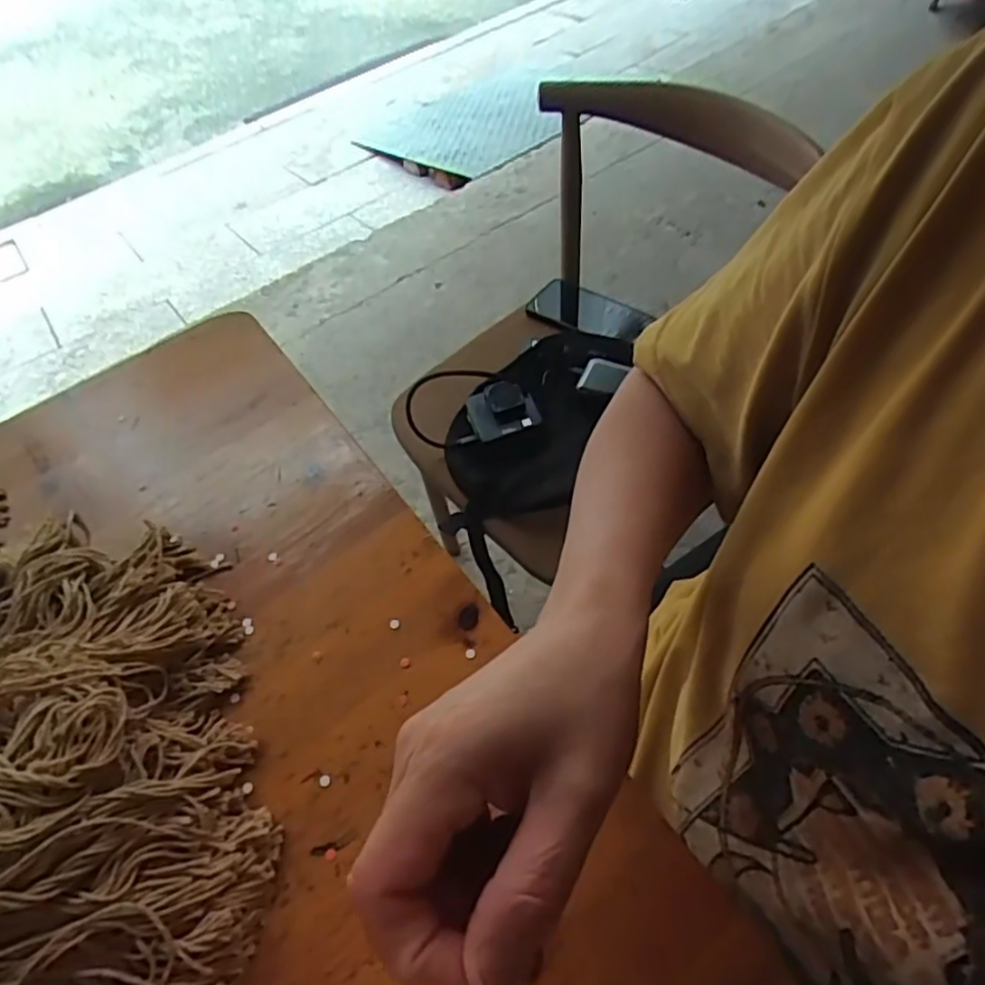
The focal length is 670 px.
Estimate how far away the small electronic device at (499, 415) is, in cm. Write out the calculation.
Opposite edges: (468, 421), (532, 398)
Physical span ≈ 8.3 cm
Span in the image = √((532 - 468)² + (421 - 398)²) = 68 px
Depth = focal length × physical span / span in the image = 670 × 8.3 / 68 = 81.8 cm
